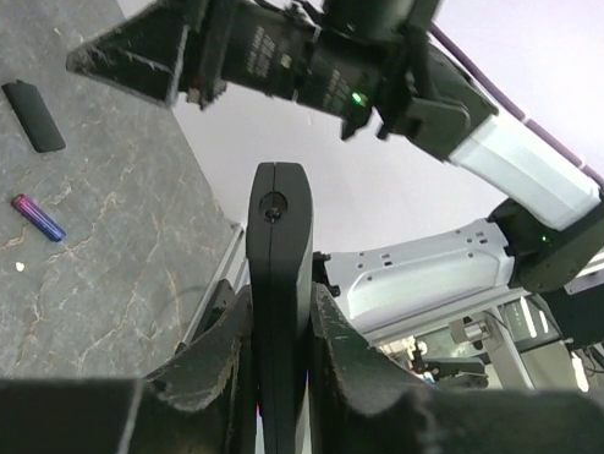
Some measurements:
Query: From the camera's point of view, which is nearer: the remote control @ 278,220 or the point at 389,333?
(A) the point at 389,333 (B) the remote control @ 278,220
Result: (B) the remote control @ 278,220
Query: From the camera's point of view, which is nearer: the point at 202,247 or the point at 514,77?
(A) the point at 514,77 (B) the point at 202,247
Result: (B) the point at 202,247
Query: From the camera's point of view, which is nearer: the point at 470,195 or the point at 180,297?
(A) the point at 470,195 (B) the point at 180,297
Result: (B) the point at 180,297
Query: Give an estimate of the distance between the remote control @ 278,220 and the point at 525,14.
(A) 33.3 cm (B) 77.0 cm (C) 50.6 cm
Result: (B) 77.0 cm
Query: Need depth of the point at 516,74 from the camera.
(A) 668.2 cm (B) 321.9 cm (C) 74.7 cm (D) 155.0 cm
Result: (C) 74.7 cm
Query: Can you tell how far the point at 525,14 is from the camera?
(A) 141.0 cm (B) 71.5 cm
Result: (B) 71.5 cm
